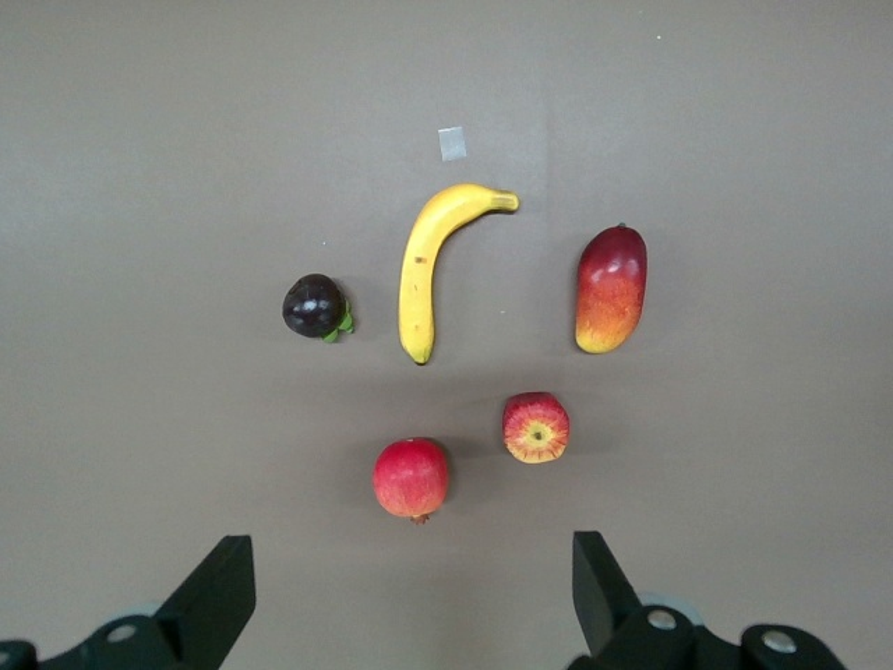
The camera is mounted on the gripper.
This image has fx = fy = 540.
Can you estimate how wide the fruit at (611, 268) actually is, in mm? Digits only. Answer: 58
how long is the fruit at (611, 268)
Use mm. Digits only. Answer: 115
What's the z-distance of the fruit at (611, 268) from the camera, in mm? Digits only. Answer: 483
